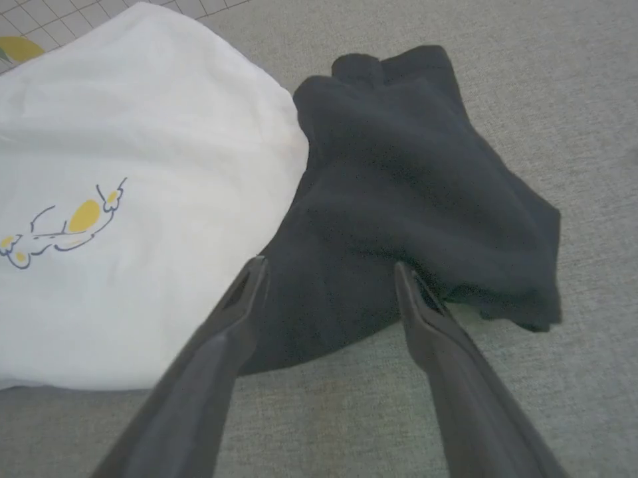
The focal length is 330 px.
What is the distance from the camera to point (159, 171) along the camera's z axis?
181 millimetres

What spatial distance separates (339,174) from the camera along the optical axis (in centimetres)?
14.8

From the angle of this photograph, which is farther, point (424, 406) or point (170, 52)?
point (170, 52)

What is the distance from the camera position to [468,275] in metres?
0.113

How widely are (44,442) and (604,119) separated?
31.3 cm

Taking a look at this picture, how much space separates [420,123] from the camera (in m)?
0.146

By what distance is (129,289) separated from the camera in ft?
0.522

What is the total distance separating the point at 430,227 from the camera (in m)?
0.125

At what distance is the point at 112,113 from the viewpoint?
0.195 m

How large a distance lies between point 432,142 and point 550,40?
129mm

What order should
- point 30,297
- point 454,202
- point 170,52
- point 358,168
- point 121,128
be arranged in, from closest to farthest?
1. point 454,202
2. point 358,168
3. point 30,297
4. point 121,128
5. point 170,52

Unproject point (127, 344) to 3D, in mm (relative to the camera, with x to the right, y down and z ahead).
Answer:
(-88, 49, 150)

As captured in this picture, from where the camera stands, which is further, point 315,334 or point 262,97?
point 262,97

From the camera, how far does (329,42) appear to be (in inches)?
8.64

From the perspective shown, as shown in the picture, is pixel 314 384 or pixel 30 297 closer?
pixel 314 384

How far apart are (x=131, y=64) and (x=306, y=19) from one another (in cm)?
12.7

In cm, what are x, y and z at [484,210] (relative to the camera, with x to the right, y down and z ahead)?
(6.1, -1.1, 12.1)

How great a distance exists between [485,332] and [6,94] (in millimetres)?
325

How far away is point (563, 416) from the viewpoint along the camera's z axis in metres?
0.120

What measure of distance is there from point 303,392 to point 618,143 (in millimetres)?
191

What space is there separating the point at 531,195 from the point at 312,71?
0.487 ft

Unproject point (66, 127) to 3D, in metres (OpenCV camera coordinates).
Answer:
(-0.152, -0.067, 0.193)

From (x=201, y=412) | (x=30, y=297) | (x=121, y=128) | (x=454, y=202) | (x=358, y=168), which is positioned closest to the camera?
(x=201, y=412)
